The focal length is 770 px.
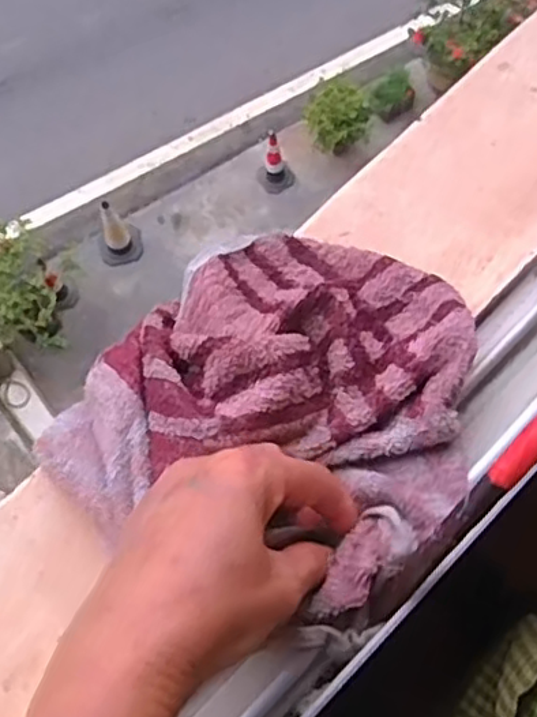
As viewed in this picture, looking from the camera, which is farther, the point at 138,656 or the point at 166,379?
the point at 166,379

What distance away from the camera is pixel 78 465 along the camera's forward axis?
1.162 ft

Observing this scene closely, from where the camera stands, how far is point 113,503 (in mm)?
331

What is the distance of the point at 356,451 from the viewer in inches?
13.47

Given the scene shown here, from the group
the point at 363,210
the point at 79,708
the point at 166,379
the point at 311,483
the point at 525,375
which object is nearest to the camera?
the point at 79,708

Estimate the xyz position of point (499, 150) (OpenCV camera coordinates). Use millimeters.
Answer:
(126, -113, 431)

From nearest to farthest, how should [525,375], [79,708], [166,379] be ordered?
1. [79,708]
2. [166,379]
3. [525,375]

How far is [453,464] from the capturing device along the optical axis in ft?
1.132

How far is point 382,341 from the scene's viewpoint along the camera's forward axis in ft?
1.208

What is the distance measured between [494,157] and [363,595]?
25.4cm

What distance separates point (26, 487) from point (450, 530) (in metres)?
0.201

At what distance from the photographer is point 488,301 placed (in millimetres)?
396

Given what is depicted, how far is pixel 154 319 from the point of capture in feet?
1.221

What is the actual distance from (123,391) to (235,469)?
0.096 meters

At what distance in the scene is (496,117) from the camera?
0.438 m

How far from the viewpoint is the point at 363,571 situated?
30.6cm

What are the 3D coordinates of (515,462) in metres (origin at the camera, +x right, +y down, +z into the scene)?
(0.090, 0.038, 0.278)

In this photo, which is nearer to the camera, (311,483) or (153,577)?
(153,577)

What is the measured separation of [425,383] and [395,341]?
31 millimetres

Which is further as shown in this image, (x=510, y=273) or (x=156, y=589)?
(x=510, y=273)

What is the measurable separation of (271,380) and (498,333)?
12.9 cm

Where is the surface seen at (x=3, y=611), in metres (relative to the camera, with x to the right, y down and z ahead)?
(-0.122, 0.116, 0.349)

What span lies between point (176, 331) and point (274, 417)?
0.207 feet
